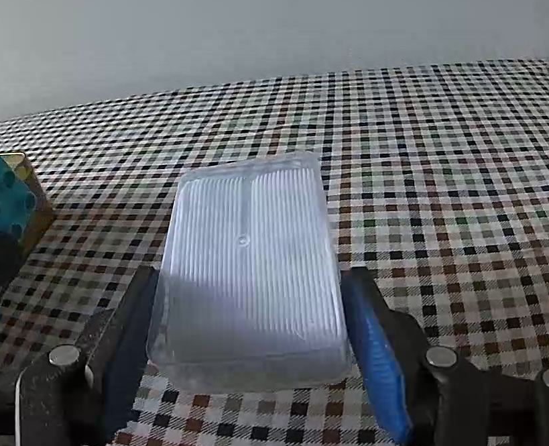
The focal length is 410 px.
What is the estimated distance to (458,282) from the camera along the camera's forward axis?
0.616 feet

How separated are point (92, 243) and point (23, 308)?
0.206 feet

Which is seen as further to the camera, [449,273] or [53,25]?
[53,25]

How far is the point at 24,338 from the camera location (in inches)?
7.43

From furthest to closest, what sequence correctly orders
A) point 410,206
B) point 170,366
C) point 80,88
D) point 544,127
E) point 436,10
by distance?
point 80,88
point 436,10
point 544,127
point 410,206
point 170,366

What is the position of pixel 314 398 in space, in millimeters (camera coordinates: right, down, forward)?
(17, 71, 156)

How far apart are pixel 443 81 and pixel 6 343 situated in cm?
40.9

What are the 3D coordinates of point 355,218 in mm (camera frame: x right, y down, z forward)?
(46, -2, 232)

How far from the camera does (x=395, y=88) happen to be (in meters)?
0.357

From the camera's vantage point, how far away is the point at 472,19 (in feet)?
1.168

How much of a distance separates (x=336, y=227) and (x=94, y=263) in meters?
0.144

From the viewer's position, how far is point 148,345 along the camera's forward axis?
0.106 metres

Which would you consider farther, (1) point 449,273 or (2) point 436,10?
(2) point 436,10

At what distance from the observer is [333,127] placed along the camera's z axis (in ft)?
1.038

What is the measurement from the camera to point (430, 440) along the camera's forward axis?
62 mm

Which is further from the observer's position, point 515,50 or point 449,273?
point 515,50

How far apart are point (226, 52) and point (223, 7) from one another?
0.166 feet

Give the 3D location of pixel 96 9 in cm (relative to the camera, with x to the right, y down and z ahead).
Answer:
(-19.6, -23.0, 37.7)

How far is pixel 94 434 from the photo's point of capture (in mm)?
65

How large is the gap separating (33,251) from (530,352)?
292 millimetres

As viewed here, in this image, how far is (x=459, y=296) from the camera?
182 mm

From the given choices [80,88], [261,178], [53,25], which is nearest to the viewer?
[261,178]

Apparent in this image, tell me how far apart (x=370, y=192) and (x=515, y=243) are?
0.094 m
